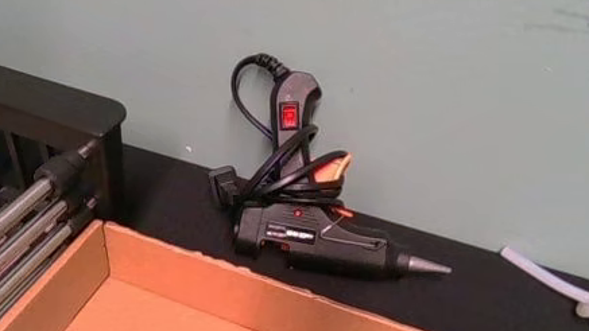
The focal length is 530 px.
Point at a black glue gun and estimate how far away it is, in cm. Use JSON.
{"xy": [321, 240], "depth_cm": 29.8}
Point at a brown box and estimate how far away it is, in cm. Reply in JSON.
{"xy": [214, 320], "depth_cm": 28.0}
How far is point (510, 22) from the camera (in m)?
0.249
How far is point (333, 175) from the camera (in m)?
0.299
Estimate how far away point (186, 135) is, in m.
0.371
